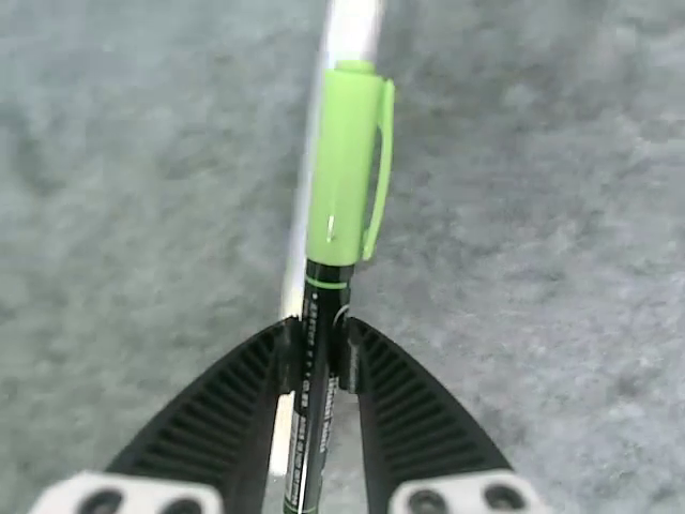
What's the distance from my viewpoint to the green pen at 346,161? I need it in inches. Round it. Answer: 4
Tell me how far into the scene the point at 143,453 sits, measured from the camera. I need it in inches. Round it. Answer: 3
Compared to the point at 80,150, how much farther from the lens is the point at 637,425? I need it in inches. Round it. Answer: 2
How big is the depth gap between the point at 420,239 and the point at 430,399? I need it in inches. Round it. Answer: 2
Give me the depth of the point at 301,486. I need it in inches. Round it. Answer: 5
